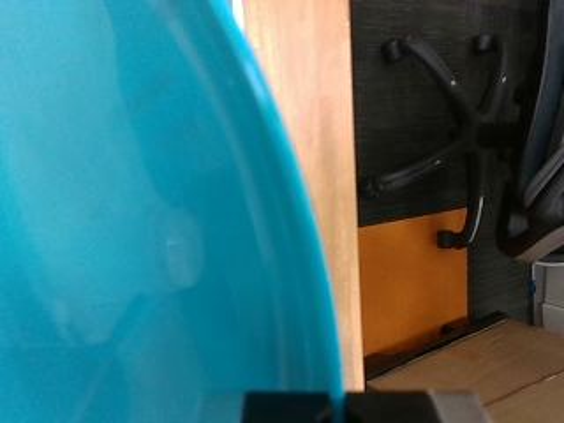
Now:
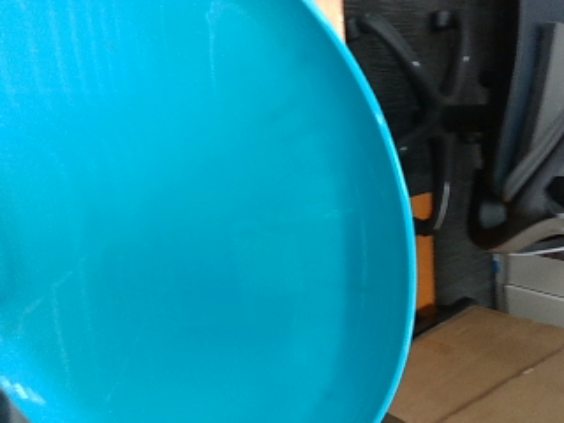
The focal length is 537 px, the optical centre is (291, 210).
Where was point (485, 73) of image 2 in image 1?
[518, 92]
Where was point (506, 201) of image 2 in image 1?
[527, 207]
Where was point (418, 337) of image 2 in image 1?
[447, 346]
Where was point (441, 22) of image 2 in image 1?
[482, 45]
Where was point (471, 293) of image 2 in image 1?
[507, 309]
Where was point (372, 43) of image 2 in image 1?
[413, 63]
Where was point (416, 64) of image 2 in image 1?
[454, 83]
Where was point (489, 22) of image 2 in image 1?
[531, 47]
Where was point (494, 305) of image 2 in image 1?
[531, 323]
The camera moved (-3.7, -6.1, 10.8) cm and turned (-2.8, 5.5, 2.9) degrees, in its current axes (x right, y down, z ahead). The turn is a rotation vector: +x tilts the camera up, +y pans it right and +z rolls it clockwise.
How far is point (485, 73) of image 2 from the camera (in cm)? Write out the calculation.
In image 1: (518, 92)
Lens distortion: small
Corrected for the turn = (518, 92) rotated by (2.8, -5.5, -2.9) degrees = (455, 59)
Disparity in x = 455 - 485 = -30 px
Pixels from centre = 455 - 291 = 164 px
Depth = (focal length * move right - pixels from centre * move ahead) / disparity = (537 * (-3.7) - 164 * 10.8) / (-30) = (-1986.9 - 1771.2) / (-30) = -3758.1 / (-30) = 125.3 cm
